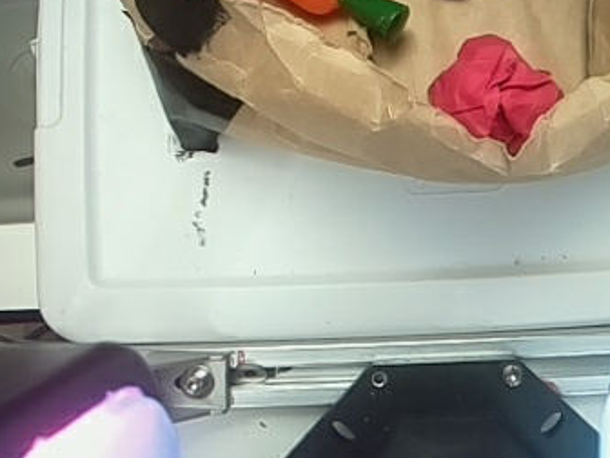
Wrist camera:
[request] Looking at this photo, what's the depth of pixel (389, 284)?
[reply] 28.1 centimetres.
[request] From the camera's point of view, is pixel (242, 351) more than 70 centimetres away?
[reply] No.
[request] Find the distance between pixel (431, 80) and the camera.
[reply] 27.3 centimetres.
